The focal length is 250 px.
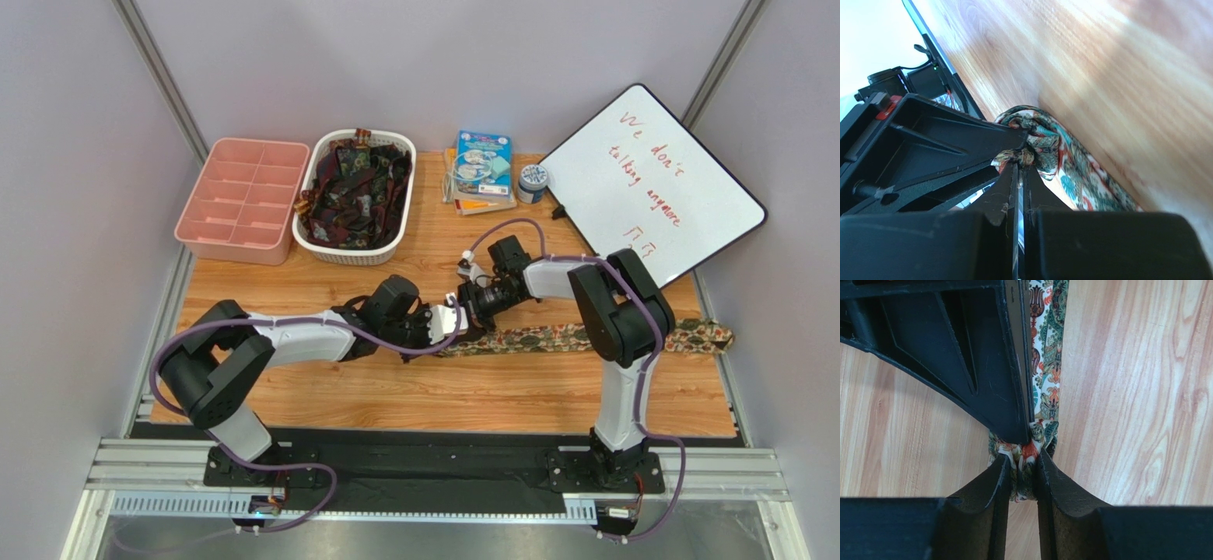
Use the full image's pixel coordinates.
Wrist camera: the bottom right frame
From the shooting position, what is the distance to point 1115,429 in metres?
0.16

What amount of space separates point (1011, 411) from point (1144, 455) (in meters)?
0.10

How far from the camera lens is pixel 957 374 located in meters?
0.12

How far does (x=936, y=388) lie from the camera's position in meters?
0.12

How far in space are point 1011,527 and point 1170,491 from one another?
0.351ft

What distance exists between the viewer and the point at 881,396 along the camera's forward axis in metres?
0.18

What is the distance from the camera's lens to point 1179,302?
159mm

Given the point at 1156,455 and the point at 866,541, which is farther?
the point at 1156,455

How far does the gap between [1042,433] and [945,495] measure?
0.292ft

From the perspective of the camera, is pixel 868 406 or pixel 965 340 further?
pixel 868 406

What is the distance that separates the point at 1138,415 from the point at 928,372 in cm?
12.7

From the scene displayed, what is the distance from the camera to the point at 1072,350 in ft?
0.54

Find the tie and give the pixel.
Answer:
(1045, 350)

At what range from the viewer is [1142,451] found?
0.16m

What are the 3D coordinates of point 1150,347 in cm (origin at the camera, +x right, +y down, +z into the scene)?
(7.9, -4.6, 16.1)

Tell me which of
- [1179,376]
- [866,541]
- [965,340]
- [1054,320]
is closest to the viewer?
[866,541]

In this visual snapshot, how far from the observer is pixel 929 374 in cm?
11.6

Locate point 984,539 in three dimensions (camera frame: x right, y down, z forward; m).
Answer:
(-0.009, 0.025, 0.051)
